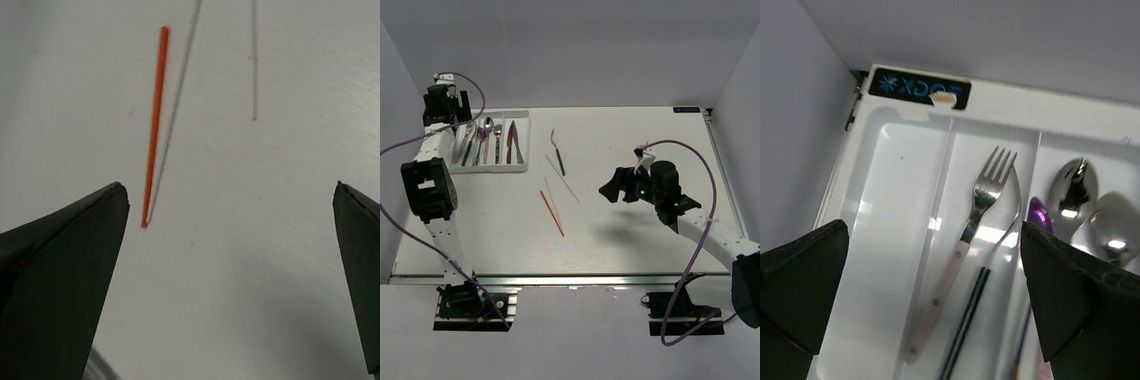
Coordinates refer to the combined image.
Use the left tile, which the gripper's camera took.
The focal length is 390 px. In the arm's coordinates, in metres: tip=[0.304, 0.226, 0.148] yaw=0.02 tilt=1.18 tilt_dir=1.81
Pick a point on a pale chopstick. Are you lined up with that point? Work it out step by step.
Pale chopstick: pixel (181, 82)
Going straight down, the gripper lands at: (329, 215)
Gap right in the picture ~ -0.131 m
Gap up in the picture ~ 0.122 m
Picture right, in the arm's axes = (cos(yaw), sin(yaw)) = (cos(0.02), sin(0.02)) = (1.000, 0.020)
Picture up, in the arm's axes = (-sin(yaw), cos(yaw)) = (-0.020, 1.000)
Move = gap right * picture right + gap up * picture up = -0.131 * (1.000, 0.020) + 0.122 * (-0.020, 1.000) = (-0.133, 0.119) m
Target = tip + move = (0.304, 0.226) + (-0.133, 0.119) = (0.171, 0.345) m
Distance to move = sqrt((-0.133)**2 + 0.119**2) = 0.178 m
Lined up (within 0.02 m)? 0.178 >= 0.02, so no
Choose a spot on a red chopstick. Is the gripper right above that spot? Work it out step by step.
Red chopstick: pixel (155, 125)
Going straight down, the gripper lands at: (329, 215)
Gap right in the picture ~ -0.157 m
Gap up in the picture ~ 0.085 m
Picture right, in the arm's axes = (cos(yaw), sin(yaw)) = (cos(0.02), sin(0.02)) = (1.000, 0.020)
Picture up, in the arm's axes = (-sin(yaw), cos(yaw)) = (-0.020, 1.000)
Move = gap right * picture right + gap up * picture up = -0.157 * (1.000, 0.020) + 0.085 * (-0.020, 1.000) = (-0.159, 0.082) m
Target = tip + move = (0.304, 0.226) + (-0.159, 0.082) = (0.145, 0.308) m
Distance to move = sqrt((-0.159)**2 + 0.082**2) = 0.179 m
Lined up (within 0.02 m)? 0.179 >= 0.02, so no
